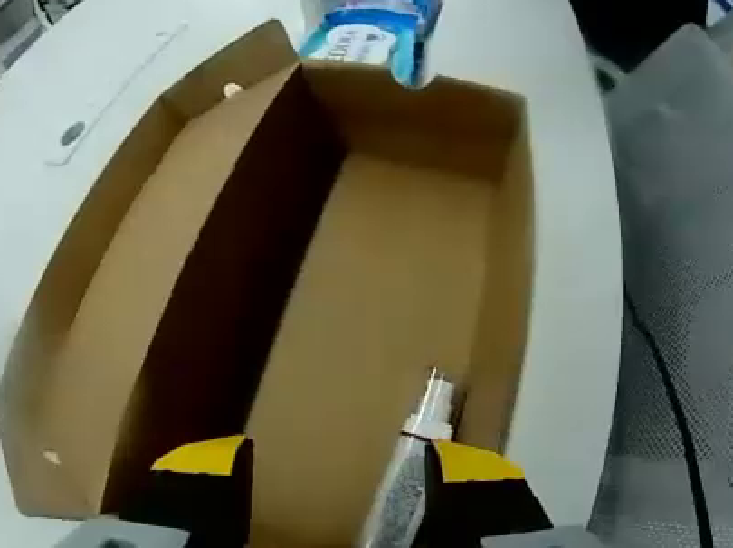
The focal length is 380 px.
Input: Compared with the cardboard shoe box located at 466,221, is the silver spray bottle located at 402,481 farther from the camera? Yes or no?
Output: No.
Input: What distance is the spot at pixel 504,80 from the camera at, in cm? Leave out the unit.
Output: 34.5
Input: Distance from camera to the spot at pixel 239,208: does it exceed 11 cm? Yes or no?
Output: Yes.
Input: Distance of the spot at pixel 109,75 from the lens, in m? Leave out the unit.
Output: 0.397
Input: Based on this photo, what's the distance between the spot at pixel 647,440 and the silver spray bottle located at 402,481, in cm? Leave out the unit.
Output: 17.8
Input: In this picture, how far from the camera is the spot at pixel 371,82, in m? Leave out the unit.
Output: 0.227
